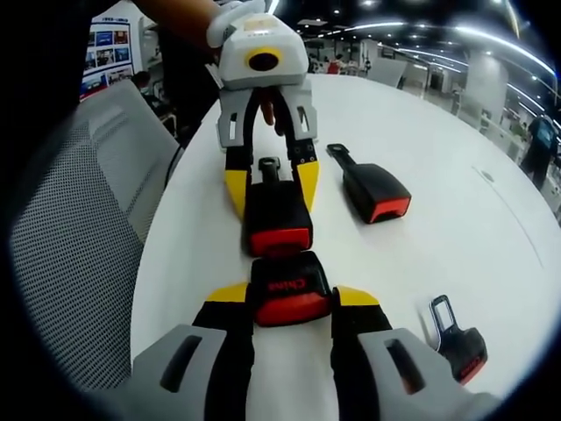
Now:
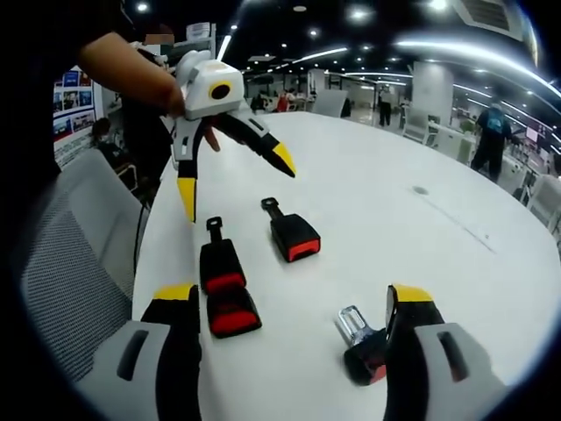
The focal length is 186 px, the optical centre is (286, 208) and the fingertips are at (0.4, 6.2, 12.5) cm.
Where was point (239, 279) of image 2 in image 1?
[303, 237]
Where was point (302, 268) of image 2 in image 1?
[384, 235]
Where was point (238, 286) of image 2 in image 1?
[301, 249]
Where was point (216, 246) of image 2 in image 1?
[270, 189]
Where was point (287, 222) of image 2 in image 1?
[368, 172]
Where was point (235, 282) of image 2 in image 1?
[296, 243]
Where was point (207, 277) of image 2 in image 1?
[254, 228]
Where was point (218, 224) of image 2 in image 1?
[274, 164]
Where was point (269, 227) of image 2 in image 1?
[340, 175]
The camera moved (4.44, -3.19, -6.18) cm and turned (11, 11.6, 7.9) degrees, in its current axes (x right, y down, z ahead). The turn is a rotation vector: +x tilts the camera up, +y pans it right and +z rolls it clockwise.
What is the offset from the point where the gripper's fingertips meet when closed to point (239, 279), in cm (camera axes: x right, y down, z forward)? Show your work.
In image 1: (303, 237)
Lens distortion: too large to triangulate
Depth: about 19.4 cm
Right of the camera: about -5.3 cm
Down from the camera: about 7.9 cm
Offset = (right, down, depth) - fingertips = (-5.3, 7.9, 19.4) - (0.4, 6.2, 12.5) = (-5.7, 1.7, 6.9) cm
If I closed now, would that point be between the fingertips? no
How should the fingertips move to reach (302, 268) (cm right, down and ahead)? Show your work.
In image 1: (384, 235)
Lens distortion: too large to triangulate
Depth: about 23.0 cm
Right of the camera: about 2.1 cm
Down from the camera: about 7.7 cm
Offset = (right, down, depth) - fingertips = (2.1, 7.7, 23.0) - (0.4, 6.2, 12.5) = (1.7, 1.5, 10.5) cm
If I closed now, would that point be between the fingertips? no
